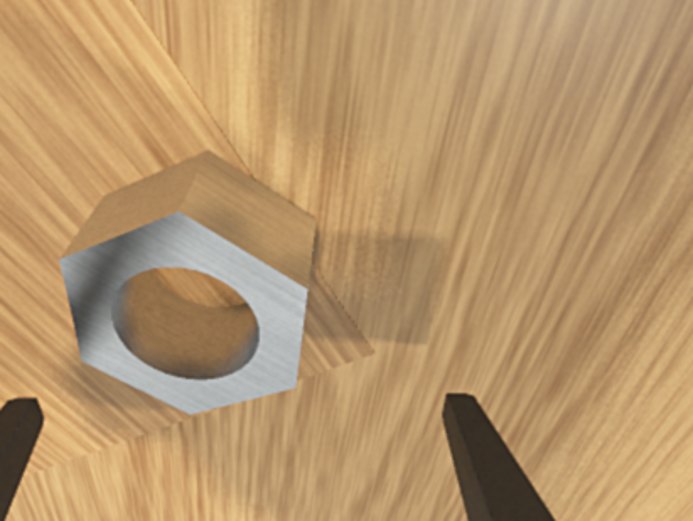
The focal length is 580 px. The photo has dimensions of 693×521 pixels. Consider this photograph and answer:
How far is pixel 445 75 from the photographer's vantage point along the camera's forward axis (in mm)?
91

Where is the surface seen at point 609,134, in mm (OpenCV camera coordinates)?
(40, -19, 96)

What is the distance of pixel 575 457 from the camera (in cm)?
14.2

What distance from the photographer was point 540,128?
0.313 ft

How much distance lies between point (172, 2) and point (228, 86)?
0.046ft

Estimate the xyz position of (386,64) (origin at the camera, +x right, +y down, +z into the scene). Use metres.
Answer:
(0.006, -0.029, 0.090)

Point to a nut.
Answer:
[176,329]

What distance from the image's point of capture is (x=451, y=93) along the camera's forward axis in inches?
3.63

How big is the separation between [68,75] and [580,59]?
3.03 inches

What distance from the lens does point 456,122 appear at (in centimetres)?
9.5

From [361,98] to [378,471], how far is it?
0.319 ft

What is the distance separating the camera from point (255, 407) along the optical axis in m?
0.135

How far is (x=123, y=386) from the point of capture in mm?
132

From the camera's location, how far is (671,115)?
0.094 metres
